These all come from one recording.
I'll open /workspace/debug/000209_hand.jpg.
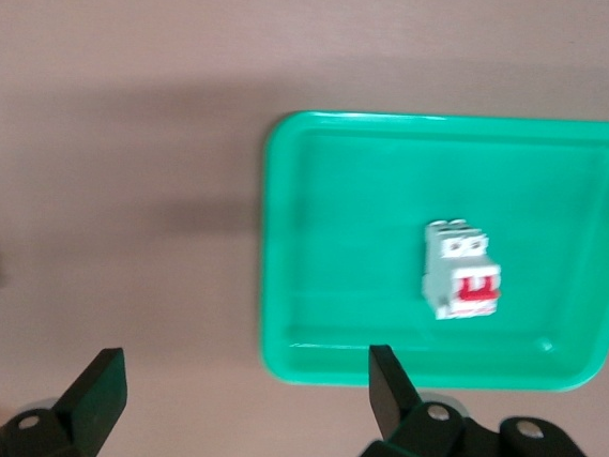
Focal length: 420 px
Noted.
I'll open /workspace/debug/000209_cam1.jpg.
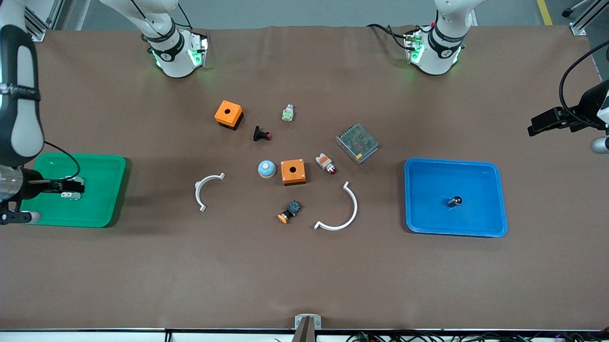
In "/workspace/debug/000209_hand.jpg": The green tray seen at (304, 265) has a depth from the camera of 15.7 inches.
